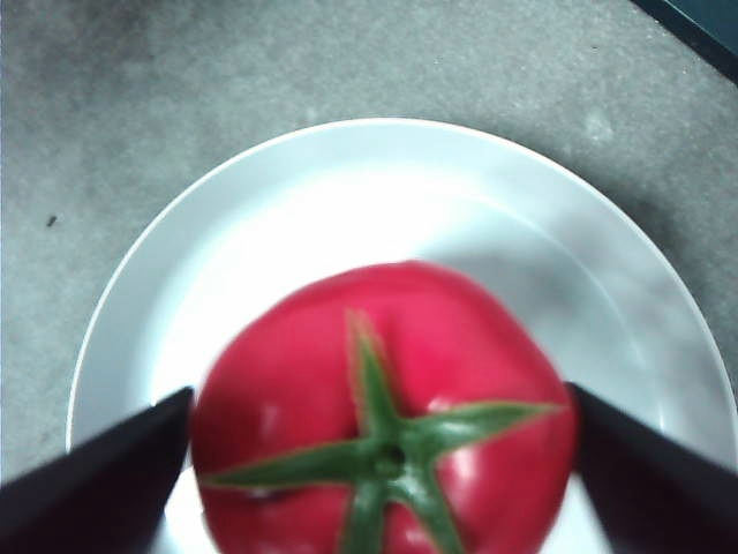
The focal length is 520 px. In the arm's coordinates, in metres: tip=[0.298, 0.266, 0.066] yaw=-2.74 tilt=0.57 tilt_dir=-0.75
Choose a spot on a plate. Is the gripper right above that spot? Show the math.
Plate: pixel (347, 184)
Going straight down, the gripper lands at: (382, 400)
Error right in the image ~ -0.018 m
Error up in the image ~ 0.062 m
Image right, in the arm's axes = (cos(yaw), sin(yaw)) = (cos(-2.74), sin(-2.74)) = (-0.920, -0.391)
Image up, in the arm's axes = (-sin(yaw), cos(yaw)) = (0.391, -0.920)
Move = error right * image right + error up * image up = -0.018 * (-0.920, -0.391) + 0.062 * (0.391, -0.920) = (0.041, -0.050) m
Goal = tip + move = (0.298, 0.266) + (0.041, -0.050) = (0.339, 0.216) m
Length of the move = sqrt(0.041**2 + (-0.050)**2) = 0.065 m
Lined up (within 0.02 m)? 0.065 >= 0.02, so no
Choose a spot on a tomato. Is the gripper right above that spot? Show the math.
Tomato: pixel (381, 381)
Going straight down, the gripper lands at: (382, 400)
Error right in the image ~ 0.008 m
Error up in the image ~ 0.006 m
Image right, in the arm's axes = (cos(yaw), sin(yaw)) = (cos(-2.74), sin(-2.74)) = (-0.920, -0.391)
Image up, in the arm's axes = (-sin(yaw), cos(yaw)) = (0.391, -0.920)
Move = error right * image right + error up * image up = 0.008 * (-0.920, -0.391) + 0.006 * (0.391, -0.920) = (-0.005, -0.009) m
Goal = tip + move = (0.298, 0.266) + (-0.005, -0.009) = (0.293, 0.257) m
Length of the move = sqrt((-0.005)**2 + (-0.009)**2) = 0.010 m
Lined up (within 0.02 m)? 0.010 < 0.02, so yes
